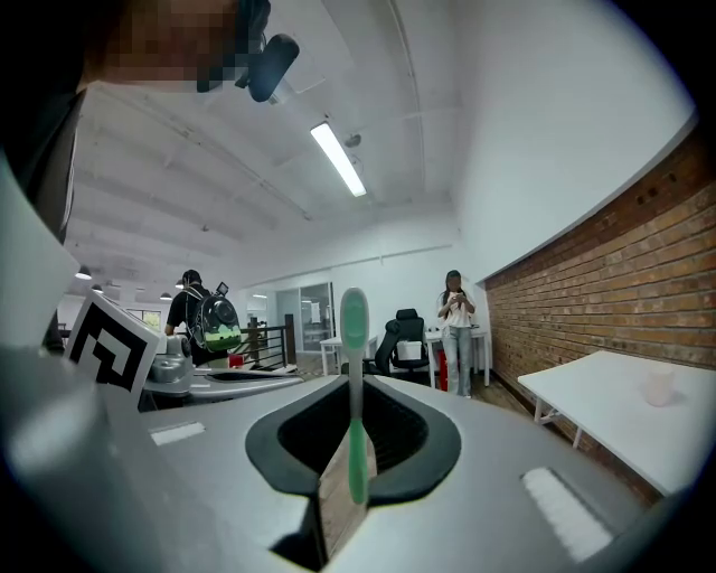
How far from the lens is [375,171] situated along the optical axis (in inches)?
87.49

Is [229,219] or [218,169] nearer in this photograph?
[218,169]

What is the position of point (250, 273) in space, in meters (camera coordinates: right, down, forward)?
(-2.999, -0.455, 4.234)

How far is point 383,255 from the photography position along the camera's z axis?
2.992 metres

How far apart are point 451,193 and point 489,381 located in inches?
116.01

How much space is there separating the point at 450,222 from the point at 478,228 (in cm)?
91.8

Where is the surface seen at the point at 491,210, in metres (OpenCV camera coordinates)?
(1.330, -0.786, 1.333)

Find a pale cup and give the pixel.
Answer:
[660, 388]

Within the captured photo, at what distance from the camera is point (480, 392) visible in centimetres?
157.2

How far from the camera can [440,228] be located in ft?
8.677

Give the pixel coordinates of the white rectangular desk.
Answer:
(604, 409)

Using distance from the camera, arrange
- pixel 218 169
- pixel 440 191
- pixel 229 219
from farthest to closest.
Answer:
pixel 229 219
pixel 440 191
pixel 218 169

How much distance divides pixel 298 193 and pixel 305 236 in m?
1.129

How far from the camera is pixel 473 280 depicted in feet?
7.339

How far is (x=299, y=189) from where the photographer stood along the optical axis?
2.560 metres

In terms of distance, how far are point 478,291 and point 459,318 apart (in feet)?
2.821

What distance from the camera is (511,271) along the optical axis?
1.379m

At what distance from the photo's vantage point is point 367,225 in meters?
3.148

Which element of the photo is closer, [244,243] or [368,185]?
[368,185]
